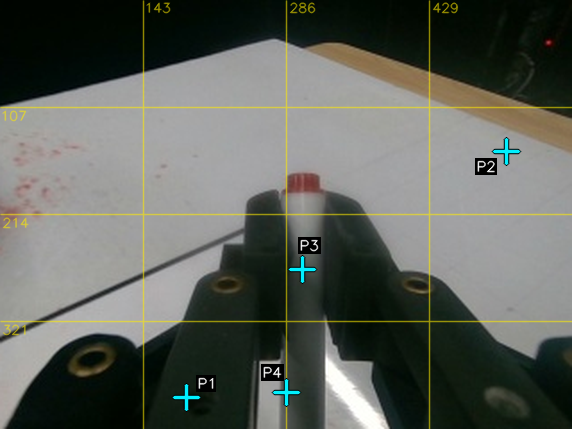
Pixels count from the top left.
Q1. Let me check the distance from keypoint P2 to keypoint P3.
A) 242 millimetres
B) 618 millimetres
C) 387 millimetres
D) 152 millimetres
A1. A) 242 millimetres

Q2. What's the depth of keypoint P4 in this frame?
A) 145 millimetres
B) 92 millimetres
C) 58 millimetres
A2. B) 92 millimetres

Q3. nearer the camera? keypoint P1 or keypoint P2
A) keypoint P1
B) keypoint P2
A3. A) keypoint P1

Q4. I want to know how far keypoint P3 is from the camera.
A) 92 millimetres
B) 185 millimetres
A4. A) 92 millimetres

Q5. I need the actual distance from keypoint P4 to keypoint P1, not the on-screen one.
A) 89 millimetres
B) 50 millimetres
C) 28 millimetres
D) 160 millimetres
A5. B) 50 millimetres

